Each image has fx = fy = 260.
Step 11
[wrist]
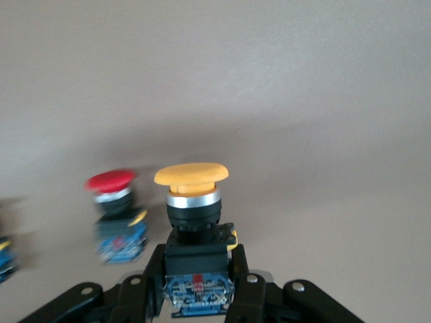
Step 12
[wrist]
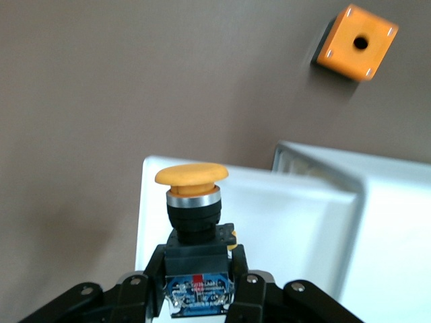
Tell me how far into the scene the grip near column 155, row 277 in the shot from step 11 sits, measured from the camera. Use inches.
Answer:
Roughly 4.9 inches
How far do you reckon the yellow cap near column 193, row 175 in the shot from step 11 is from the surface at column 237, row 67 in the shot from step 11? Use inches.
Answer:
Roughly 4.9 inches
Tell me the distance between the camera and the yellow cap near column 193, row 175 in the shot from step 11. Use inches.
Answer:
Roughly 5.4 inches
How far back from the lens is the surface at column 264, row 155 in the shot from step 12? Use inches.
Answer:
Roughly 18.0 inches
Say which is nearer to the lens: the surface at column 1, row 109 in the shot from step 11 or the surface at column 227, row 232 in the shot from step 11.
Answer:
The surface at column 227, row 232 in the shot from step 11
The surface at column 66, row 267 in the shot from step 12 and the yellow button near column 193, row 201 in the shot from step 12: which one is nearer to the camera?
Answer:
The yellow button near column 193, row 201 in the shot from step 12
